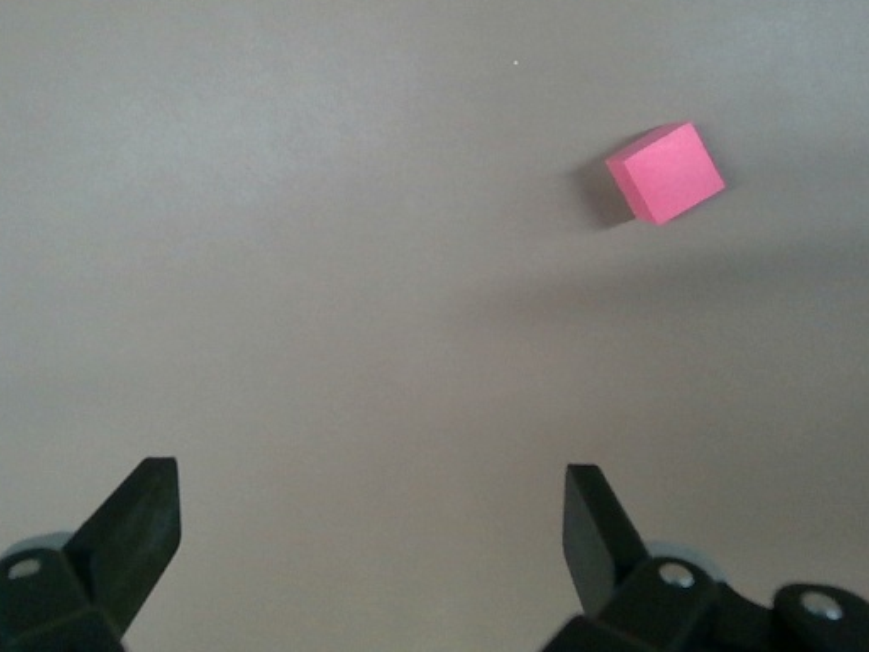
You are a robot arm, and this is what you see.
To aim straight at the red cube at (666,173), how far up or down in the tool frame should the gripper travel? Round it. Answer in a sentence.
Answer:
Measured in the wrist cam image, the red cube at (666,173)'s vertical distance from the end effector's aim line is 9 cm up.
Is the red cube at (666,173) positioned to the left or right of the gripper in this frame? Answer in a sentence.
Answer:
Aligning the TCP with the red cube at (666,173) requires a shift to the right.
how far till the fingertips are even with the red cube at (666,173)
Round it. Answer in a sentence.
Answer:
The approach-axis offset between the TCP and the red cube at (666,173) is 35 cm.
